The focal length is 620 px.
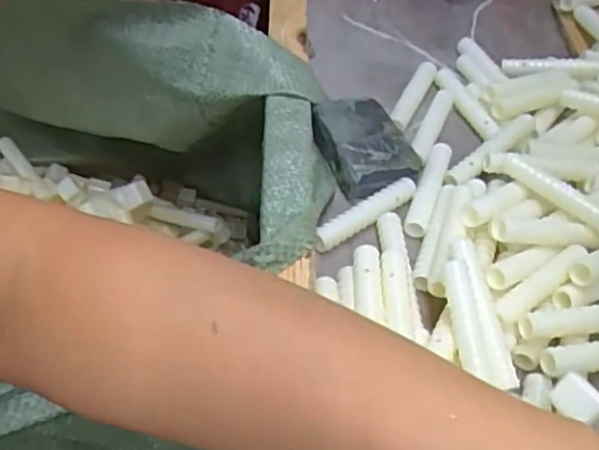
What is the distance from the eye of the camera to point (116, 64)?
48.1 centimetres

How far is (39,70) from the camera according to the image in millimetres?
541

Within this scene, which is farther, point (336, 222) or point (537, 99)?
point (537, 99)

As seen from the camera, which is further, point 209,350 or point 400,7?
point 400,7

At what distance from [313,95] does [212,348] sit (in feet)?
0.803

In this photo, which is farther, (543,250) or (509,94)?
(509,94)

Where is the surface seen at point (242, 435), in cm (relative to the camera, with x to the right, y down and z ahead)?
(-2.0, 7.6, 22.7)

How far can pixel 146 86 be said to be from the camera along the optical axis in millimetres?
477

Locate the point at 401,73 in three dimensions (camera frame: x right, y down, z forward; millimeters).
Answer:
(79, -117, 481)

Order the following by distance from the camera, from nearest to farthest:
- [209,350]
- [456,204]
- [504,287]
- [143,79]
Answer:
[209,350] < [504,287] < [456,204] < [143,79]

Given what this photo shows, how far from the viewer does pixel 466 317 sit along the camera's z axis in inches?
12.19

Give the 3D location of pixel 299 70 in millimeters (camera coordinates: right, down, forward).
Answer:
(0, -107, 434)

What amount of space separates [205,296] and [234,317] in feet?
0.042

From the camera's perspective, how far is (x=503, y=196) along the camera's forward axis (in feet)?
1.247

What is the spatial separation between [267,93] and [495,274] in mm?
187

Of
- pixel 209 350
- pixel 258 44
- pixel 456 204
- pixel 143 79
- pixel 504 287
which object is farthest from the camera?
pixel 143 79

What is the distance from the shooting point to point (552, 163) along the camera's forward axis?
406mm

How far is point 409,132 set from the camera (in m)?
0.445

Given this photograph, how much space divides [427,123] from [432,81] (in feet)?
0.143

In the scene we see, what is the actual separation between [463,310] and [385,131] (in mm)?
147

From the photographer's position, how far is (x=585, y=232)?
1.201 feet

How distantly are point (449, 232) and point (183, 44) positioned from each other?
22.9 centimetres

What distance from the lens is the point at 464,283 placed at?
0.313 m
